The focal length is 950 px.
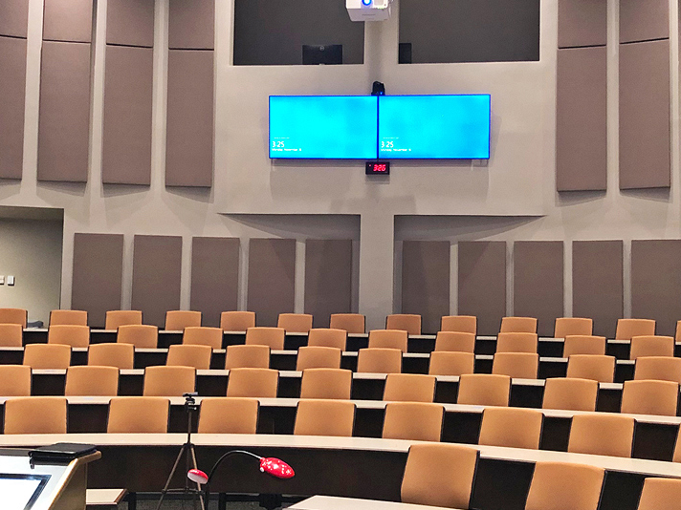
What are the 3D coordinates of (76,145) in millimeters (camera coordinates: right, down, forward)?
(-3542, -1477, 12883)

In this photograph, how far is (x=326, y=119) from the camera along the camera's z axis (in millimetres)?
12806

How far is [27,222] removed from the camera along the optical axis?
46.1 feet

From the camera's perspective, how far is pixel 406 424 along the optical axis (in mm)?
6245

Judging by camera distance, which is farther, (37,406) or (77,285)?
(77,285)

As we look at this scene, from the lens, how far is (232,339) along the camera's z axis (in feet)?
37.5

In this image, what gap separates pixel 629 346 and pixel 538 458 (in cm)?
573

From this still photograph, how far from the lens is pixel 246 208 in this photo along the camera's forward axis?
13.0m

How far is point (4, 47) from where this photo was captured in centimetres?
1269

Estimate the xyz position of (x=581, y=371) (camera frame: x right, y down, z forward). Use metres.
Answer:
(2.18, 1.06, 8.60)

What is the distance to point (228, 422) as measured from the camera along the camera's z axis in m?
6.42

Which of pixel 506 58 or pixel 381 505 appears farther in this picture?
pixel 506 58

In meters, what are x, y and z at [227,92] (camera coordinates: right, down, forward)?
(-1.56, -2.25, 13.13)

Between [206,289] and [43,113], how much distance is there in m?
3.21

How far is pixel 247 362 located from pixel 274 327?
2.98 m

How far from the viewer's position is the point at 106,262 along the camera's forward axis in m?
12.9

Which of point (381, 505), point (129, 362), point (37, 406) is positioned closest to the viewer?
point (381, 505)

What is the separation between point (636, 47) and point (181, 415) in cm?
815

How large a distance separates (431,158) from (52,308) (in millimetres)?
6071

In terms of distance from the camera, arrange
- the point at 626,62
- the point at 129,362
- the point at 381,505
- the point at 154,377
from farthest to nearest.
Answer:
the point at 626,62
the point at 129,362
the point at 154,377
the point at 381,505

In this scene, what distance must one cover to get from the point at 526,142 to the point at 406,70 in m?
1.90

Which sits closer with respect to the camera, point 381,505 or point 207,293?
point 381,505

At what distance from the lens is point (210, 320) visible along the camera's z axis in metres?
13.1
